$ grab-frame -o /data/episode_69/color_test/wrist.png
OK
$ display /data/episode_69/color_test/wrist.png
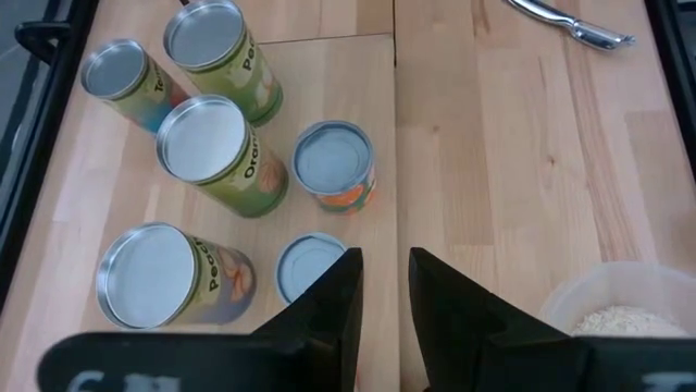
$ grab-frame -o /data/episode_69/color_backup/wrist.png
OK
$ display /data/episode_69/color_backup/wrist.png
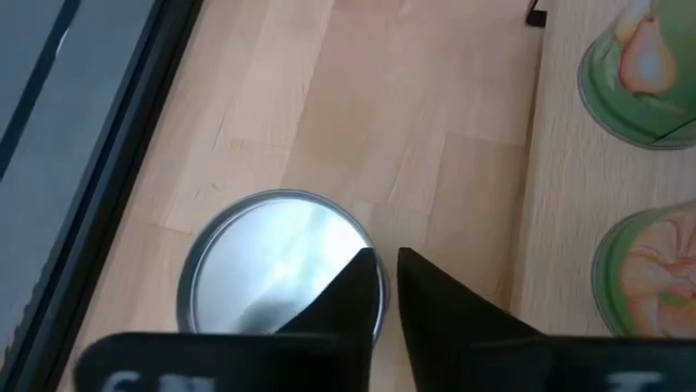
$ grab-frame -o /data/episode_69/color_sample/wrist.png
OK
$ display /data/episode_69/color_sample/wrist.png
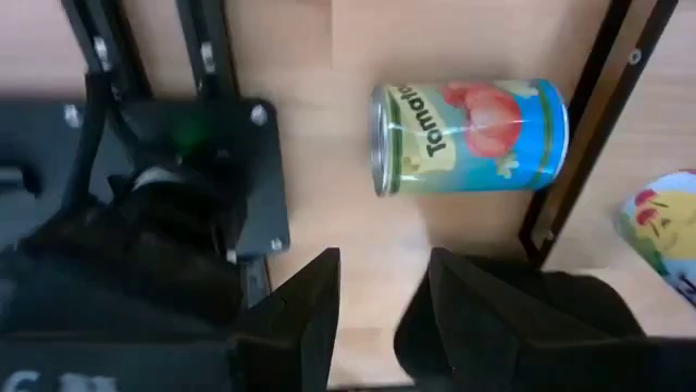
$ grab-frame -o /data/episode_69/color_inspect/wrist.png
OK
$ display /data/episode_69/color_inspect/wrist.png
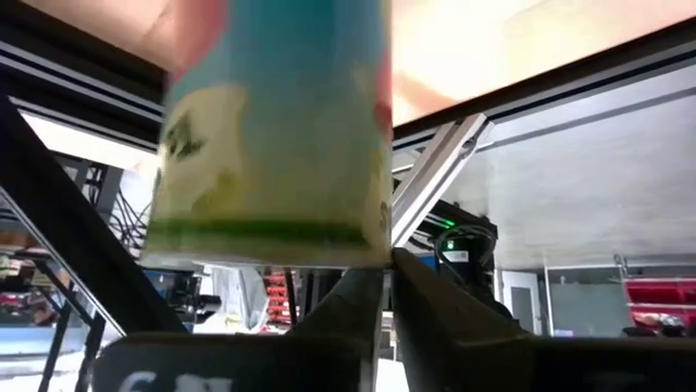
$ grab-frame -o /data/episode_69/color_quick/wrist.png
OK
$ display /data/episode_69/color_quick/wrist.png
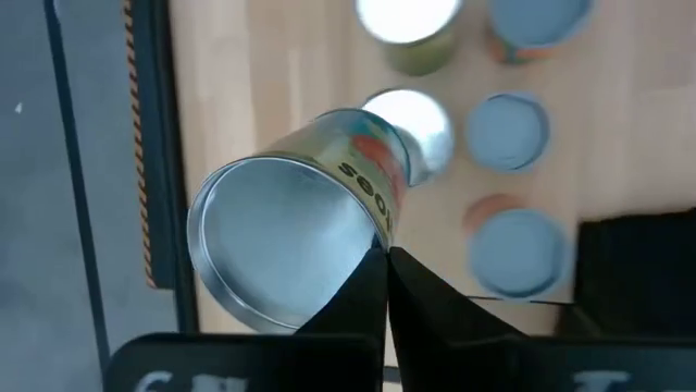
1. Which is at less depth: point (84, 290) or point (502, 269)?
point (502, 269)
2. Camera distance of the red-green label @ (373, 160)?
124 millimetres
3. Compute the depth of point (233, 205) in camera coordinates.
125 millimetres
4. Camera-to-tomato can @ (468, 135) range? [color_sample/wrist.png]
182 millimetres
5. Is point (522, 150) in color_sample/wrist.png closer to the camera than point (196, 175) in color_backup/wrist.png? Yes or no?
yes
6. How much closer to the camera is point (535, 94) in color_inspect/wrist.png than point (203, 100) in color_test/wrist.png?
75 millimetres
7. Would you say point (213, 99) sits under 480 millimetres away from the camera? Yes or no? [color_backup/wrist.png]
yes
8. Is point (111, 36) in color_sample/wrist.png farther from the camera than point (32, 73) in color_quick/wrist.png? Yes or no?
no
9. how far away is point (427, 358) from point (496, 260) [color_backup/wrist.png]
125 millimetres
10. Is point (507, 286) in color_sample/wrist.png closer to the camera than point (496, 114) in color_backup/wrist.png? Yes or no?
yes
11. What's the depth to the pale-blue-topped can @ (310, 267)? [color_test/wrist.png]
286 millimetres
